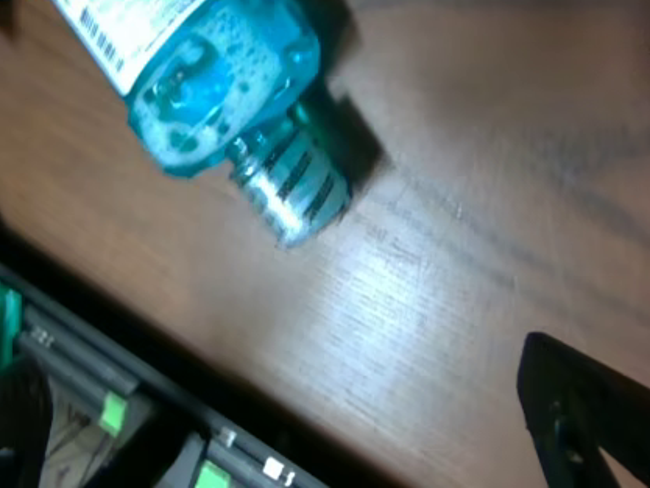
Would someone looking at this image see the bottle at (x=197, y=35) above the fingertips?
Yes
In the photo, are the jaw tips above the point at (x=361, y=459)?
Yes
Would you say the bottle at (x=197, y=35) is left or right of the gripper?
Left
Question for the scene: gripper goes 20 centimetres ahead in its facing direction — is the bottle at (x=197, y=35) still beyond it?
No
